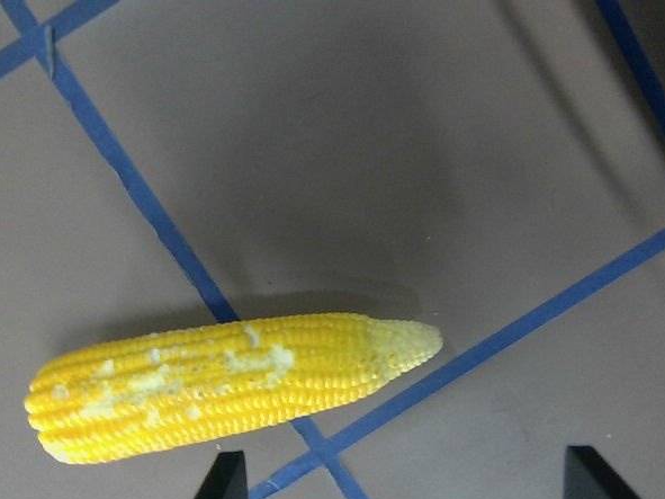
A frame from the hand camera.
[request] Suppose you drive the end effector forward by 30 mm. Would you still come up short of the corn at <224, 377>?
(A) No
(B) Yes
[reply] B
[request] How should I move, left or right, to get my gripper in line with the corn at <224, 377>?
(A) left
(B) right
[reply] A
